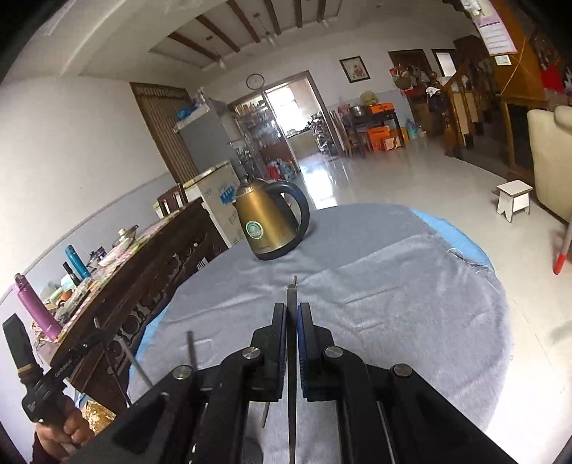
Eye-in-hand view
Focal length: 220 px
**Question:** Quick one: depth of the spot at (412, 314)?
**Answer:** 0.29 m.

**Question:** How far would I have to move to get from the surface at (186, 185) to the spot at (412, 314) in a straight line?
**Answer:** 1.82 m.

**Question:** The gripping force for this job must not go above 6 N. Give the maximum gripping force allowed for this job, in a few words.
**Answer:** 6 N

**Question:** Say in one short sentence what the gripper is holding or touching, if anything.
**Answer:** The gripper does not appear to be holding anything.

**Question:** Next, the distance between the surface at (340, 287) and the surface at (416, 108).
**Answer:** 4.97 m.

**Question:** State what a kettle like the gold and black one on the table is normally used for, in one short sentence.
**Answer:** It is normally used for boiling water.

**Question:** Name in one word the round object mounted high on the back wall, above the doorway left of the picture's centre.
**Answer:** Clock

